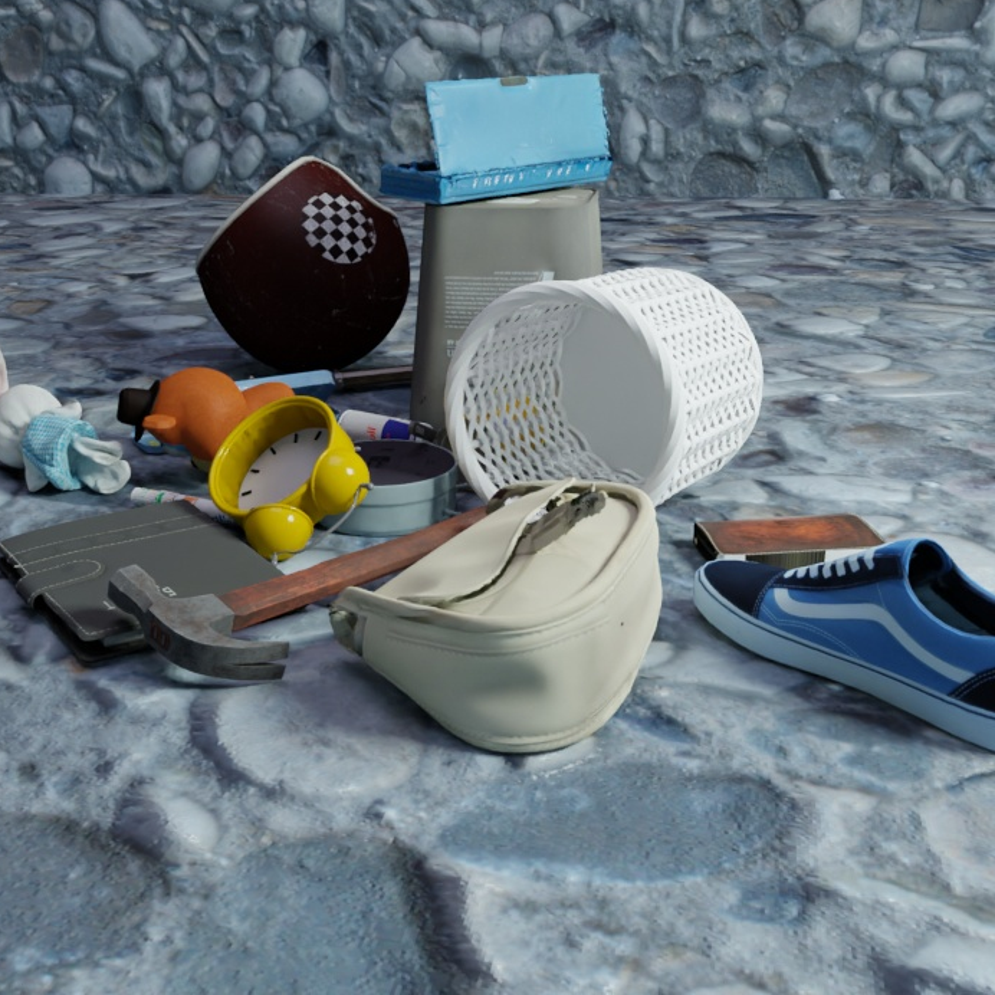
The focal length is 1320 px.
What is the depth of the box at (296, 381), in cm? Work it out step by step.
Opposite edges: (137, 446), (335, 373)
Physical size ≈ 20.7 cm
Size in the image = √((335 − 137)² + (446 − 373)²) = 211 px
Distance from the camera = focal length × physical size ÷ size in the image = 1320 × 20.7 ÷ 211 = 129.5 cm
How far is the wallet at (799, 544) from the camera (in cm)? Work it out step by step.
Opposite edges: (696, 548), (881, 538)
Physical size ≈ 13.5 cm
Size in the image = √((881 − 696)² + (548 − 538)²) = 185 px
Distance from the camera = focal length × physical size ÷ size in the image = 1320 × 13.5 ÷ 185 = 96.3 cm
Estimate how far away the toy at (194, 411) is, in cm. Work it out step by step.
Opposite edges: (117, 419), (294, 393)
Physical size ≈ 15.6 cm
Size in the image = √((294 − 117)² + (419 − 393)²) = 179 px
Distance from the camera = focal length × physical size ÷ size in the image = 1320 × 15.6 ÷ 179 = 115.0 cm
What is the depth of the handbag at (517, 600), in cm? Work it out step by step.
Opposite edges: (330, 612), (660, 612)
Physical size ≈ 20.2 cm
Size in the image = 660 − 330 = 330 px
Distance from the camera = focal length × physical size ÷ size in the image = 1320 × 20.2 ÷ 330 = 80.8 cm
